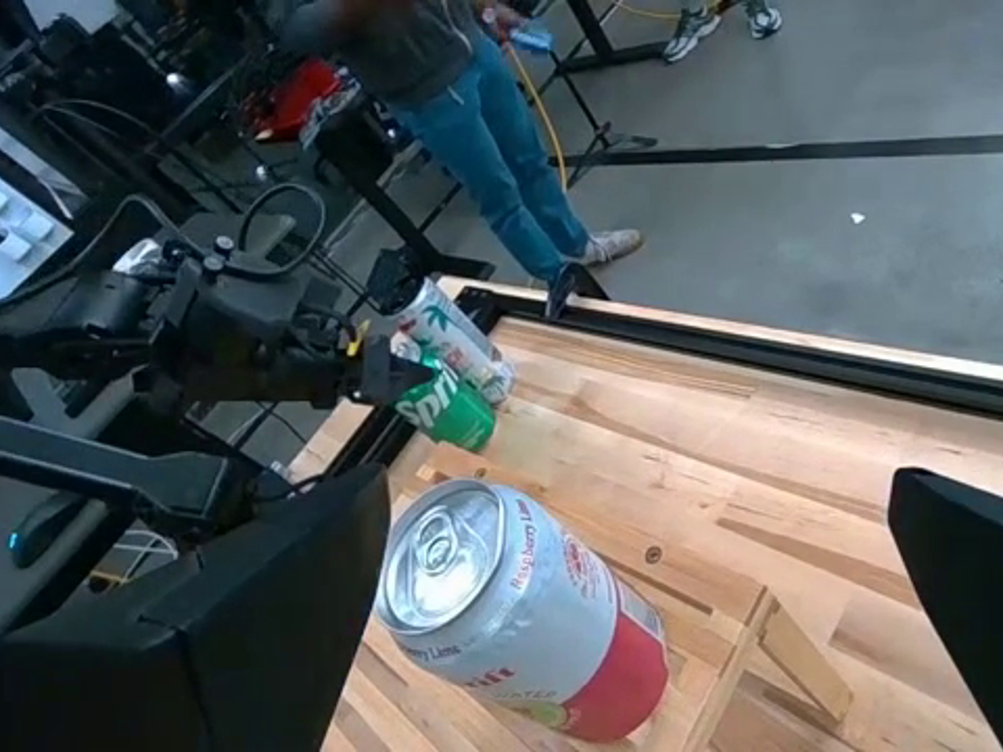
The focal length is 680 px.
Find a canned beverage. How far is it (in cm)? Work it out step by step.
Pixel: (439, 406)
Endpoints: (413, 424), (454, 372)
Apparent size = √((454 − 413)² + (424 − 372)²) = 66 px
Actual size ≈ 6.6 cm
Depth = focal length × actual size ÷ apparent size = 680 × 6.6 ÷ 66 = 68.0 cm
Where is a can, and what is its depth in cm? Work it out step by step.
Pixel: (508, 613)
Endpoints: (483, 697), (567, 536)
Apparent size = √((567 − 483)² + (697 − 536)²) = 182 px
Actual size ≈ 5.7 cm
Depth = focal length × actual size ÷ apparent size = 680 × 5.7 ÷ 182 = 21.3 cm
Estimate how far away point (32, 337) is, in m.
0.464
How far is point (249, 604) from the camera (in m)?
0.067
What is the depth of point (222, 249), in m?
0.465
